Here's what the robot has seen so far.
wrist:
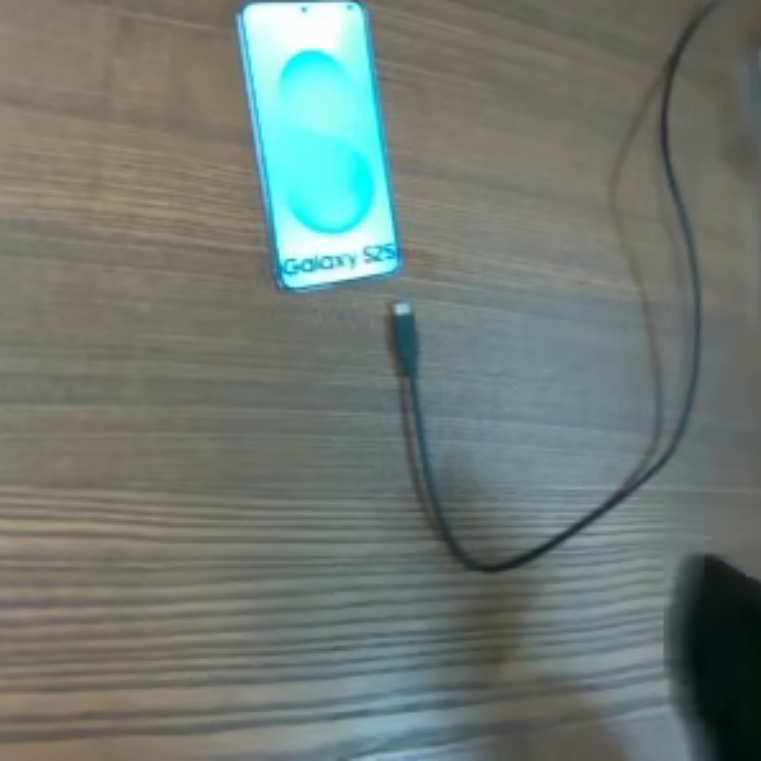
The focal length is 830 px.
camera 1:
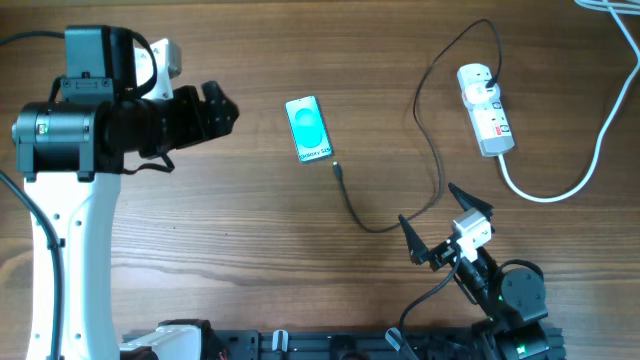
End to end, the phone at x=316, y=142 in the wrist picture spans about 143 millimetres.
